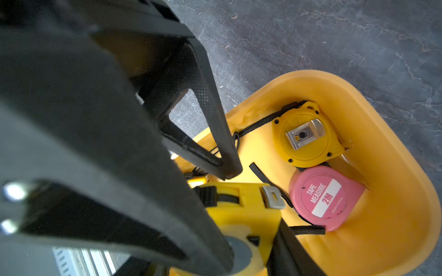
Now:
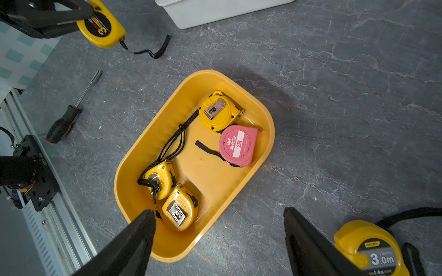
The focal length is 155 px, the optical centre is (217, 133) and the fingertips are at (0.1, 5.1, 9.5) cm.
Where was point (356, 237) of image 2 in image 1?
out of view
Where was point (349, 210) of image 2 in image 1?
out of view
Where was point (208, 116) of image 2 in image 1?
[290, 143]
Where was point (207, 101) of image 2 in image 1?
[293, 115]
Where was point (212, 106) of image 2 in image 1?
[301, 129]
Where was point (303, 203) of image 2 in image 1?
out of view
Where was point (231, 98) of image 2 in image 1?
[332, 121]
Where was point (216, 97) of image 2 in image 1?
[310, 114]
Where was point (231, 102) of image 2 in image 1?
[333, 130]
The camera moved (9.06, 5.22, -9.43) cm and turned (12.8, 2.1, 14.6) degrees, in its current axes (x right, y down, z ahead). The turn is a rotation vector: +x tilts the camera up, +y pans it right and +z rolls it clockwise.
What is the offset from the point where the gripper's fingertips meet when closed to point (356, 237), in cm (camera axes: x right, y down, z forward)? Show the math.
Match in image 1: out of view, so can't triangulate
Estimated depth ≈ 17.8 cm
Right of the camera ≈ 15.9 cm
Down from the camera ≈ 11.2 cm
From the fingertips = (right, down, depth) − fingertips = (15.9, 11.2, 17.8) − (0.1, 5.1, 9.5) = (15.8, 6.1, 8.3) cm
If I closed now, would that point be between the fingertips? no
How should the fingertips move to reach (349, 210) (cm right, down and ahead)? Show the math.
Match in image 1: out of view, so can't triangulate
Estimated depth ≈ 21.1 cm
Right of the camera ≈ 18.0 cm
Down from the camera ≈ 9.8 cm
From the fingertips = (right, down, depth) − fingertips = (18.0, 9.8, 21.1) − (0.1, 5.1, 9.5) = (17.9, 4.7, 11.6) cm
If I closed now, would that point be between the fingertips? no
